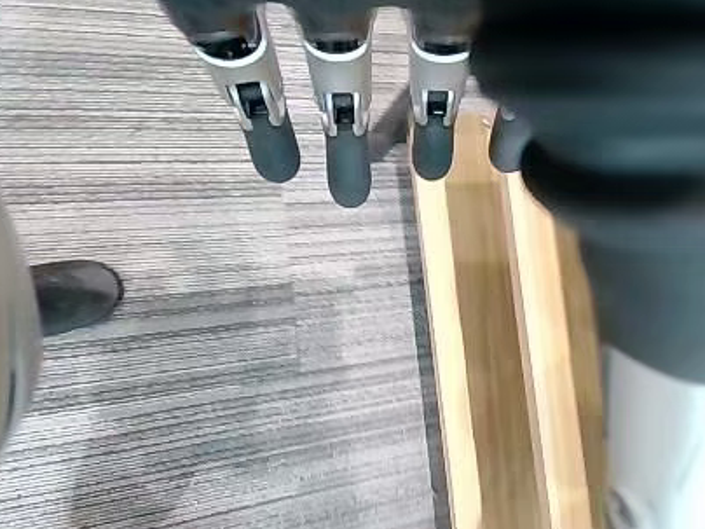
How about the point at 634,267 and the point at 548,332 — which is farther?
the point at 548,332

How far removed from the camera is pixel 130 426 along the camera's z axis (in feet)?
1.728

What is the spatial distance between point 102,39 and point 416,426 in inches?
20.63

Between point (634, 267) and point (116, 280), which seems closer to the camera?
point (634, 267)

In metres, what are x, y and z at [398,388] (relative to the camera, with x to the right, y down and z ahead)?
(0.054, 0.142, 0.601)

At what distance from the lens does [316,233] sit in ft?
1.931

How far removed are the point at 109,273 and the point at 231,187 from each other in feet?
0.472

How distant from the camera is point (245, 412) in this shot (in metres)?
0.554

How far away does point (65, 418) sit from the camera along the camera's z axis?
513 millimetres

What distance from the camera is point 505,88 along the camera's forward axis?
0.059m

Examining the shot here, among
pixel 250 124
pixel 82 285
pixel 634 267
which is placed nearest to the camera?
pixel 634 267

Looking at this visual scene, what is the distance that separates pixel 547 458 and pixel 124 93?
19.99 inches

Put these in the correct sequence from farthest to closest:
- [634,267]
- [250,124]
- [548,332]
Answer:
[548,332]
[250,124]
[634,267]

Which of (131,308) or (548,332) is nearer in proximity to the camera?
(548,332)

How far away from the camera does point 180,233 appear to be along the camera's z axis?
1.808 ft

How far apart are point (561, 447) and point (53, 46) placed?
0.571m

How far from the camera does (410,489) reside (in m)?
0.595

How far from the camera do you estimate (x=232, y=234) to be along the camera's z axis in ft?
1.851

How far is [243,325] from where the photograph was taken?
56.0 centimetres

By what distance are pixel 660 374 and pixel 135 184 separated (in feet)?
1.807

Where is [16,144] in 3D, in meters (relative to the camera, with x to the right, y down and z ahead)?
(-0.312, -0.113, 0.520)

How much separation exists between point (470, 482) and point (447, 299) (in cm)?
17.9

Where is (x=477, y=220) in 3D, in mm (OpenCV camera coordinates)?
(126, -44, 521)
